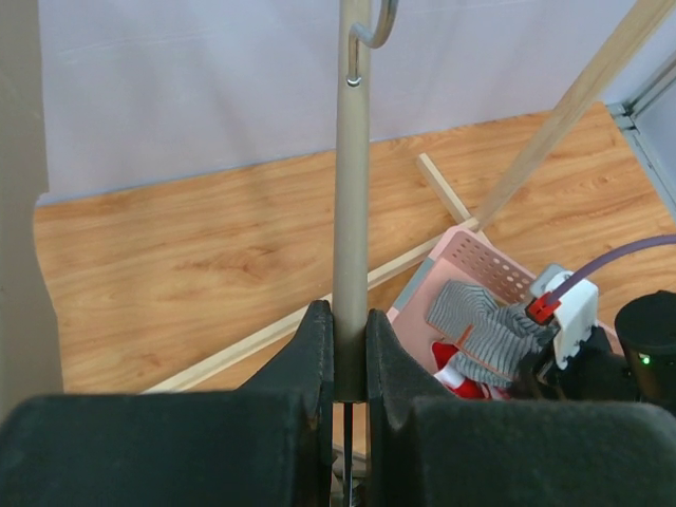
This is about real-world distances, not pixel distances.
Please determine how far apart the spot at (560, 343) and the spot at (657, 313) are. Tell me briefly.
About 90 mm, straight-line.

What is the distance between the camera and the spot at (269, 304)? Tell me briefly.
Around 596 mm.

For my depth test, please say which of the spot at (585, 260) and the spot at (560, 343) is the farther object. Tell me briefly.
Looks like the spot at (585, 260).

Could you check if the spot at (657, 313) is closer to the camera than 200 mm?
No.

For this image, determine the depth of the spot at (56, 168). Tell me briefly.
It's about 563 mm away.

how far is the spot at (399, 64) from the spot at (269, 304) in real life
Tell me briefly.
Looks like 346 mm.

